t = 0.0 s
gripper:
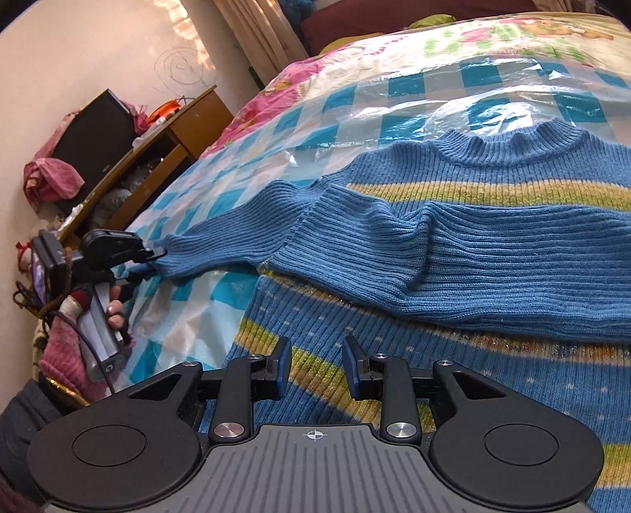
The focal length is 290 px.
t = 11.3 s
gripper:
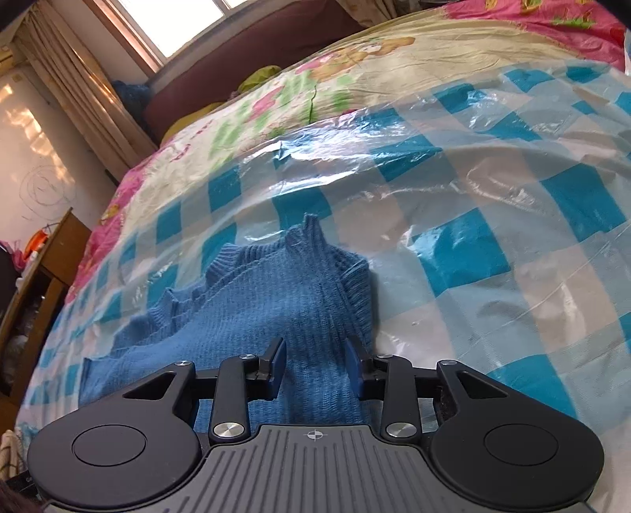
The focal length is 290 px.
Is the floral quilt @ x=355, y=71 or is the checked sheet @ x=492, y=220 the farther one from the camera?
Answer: the floral quilt
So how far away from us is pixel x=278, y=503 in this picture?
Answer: roughly 3.6 cm
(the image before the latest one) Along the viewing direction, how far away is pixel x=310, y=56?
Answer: roughly 172.6 cm
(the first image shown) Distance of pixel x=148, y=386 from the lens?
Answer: roughly 6.5 cm
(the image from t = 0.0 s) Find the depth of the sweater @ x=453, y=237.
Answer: roughly 16.8 cm
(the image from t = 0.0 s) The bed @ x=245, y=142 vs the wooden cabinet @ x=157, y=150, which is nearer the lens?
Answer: the bed
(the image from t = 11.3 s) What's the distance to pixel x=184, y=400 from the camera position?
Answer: roughly 7.1 cm
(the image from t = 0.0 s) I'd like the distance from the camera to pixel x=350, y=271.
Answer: roughly 18.9 cm
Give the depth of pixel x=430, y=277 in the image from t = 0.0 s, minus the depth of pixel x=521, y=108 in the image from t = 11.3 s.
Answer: -4.6 cm
